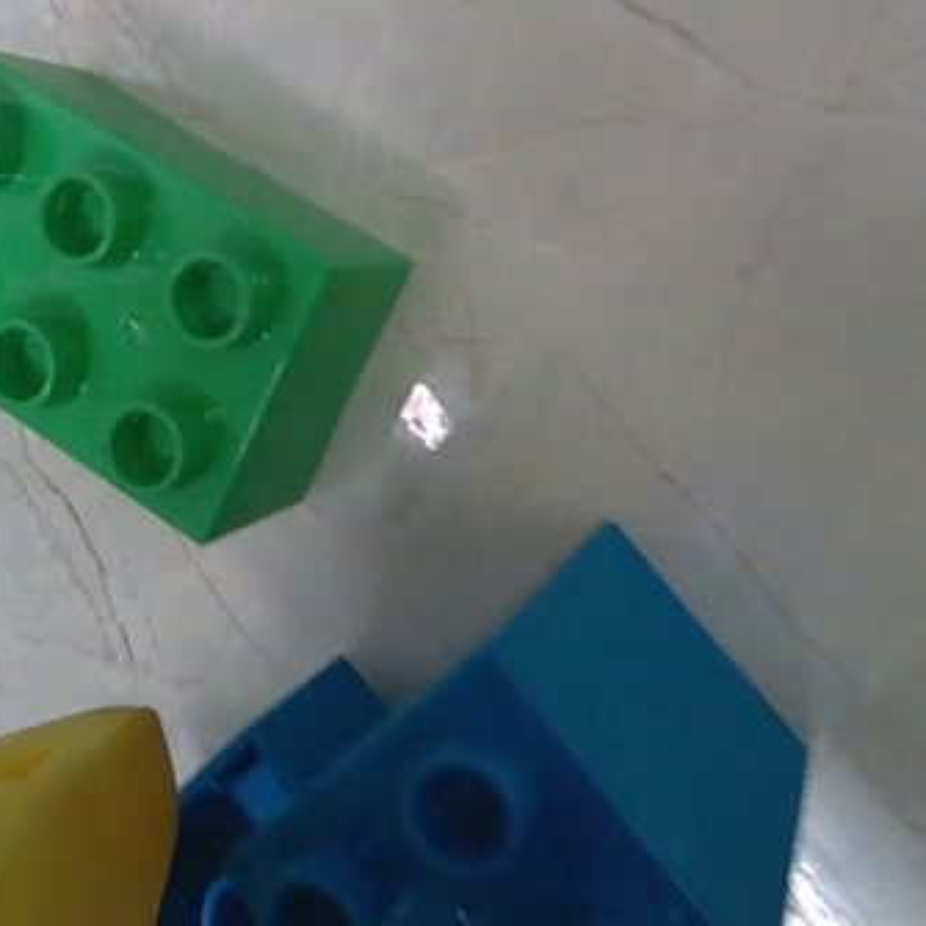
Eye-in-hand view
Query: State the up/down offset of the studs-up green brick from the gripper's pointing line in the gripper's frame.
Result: Moving 3.2 cm up aligns it.
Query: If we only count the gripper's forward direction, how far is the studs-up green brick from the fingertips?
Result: The studs-up green brick: 3.2 cm.
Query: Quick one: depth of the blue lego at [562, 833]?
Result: Around 8.2 cm.
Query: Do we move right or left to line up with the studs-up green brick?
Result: From what I can see, left.
